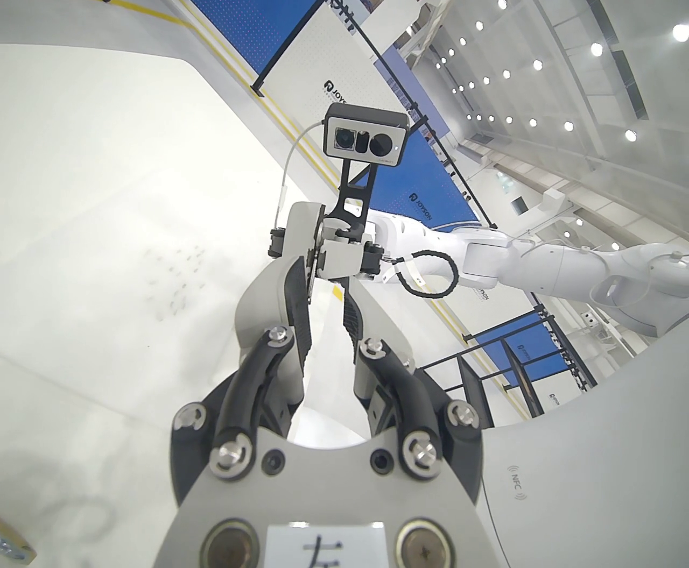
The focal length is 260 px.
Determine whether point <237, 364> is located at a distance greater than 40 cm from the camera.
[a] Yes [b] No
[b] No

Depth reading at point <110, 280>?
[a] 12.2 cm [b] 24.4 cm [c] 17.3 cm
[b] 24.4 cm

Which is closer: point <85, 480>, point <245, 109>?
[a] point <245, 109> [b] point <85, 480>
[b] point <85, 480>

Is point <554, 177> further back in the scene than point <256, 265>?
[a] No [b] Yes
[b] Yes

